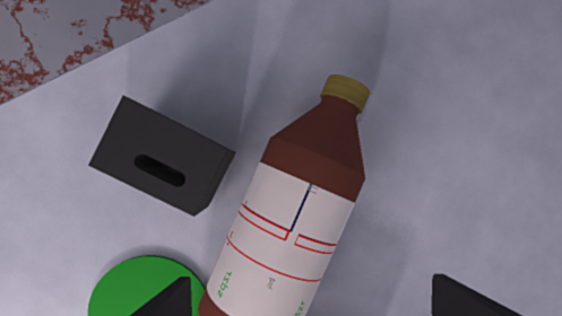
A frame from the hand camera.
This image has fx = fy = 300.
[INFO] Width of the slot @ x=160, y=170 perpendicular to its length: 0.4 inches
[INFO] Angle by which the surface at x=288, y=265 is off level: 8 deg
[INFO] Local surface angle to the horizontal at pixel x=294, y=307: 35 deg
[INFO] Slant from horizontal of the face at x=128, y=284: 0 deg
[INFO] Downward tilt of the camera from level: 87 deg
